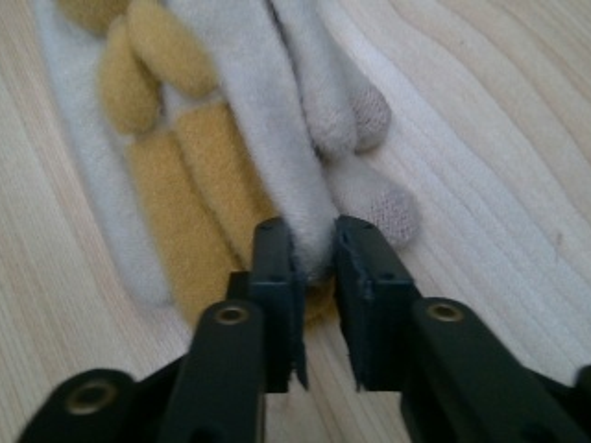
- Give me the range from the camera to the surface at x=176, y=170.
[A] 5.7 cm
[B] 11.2 cm
- B
- How far is the surface at x=556, y=226 from me, looking through this camera?
[A] 23.7 cm
[B] 13.3 cm
- B
- Estimate the extra distance from the camera to the surface at x=525, y=137 compared with the surface at x=244, y=117.
[A] 6.8 cm
[B] 2.4 cm
[C] 4.0 cm
[D] 1.4 cm
- C
- Is the surface at x=327, y=109 less than 7.7 cm away from where the picture was taken?
[A] Yes
[B] No
- B
- From where this photo was taken, how far away is the surface at x=217, y=59?
[A] 10.8 cm
[B] 6.1 cm
[C] 19.2 cm
[D] 33.9 cm
- A
- Let me know the depth of the surface at x=237, y=165.
[A] 5.1 cm
[B] 2.5 cm
[C] 10.3 cm
- C
- Based on this photo, what's the distance between the surface at x=556, y=226 and the surface at x=176, y=170?
[A] 6.3 cm
[B] 44.3 cm
[C] 23.2 cm
[D] 12.1 cm
- D
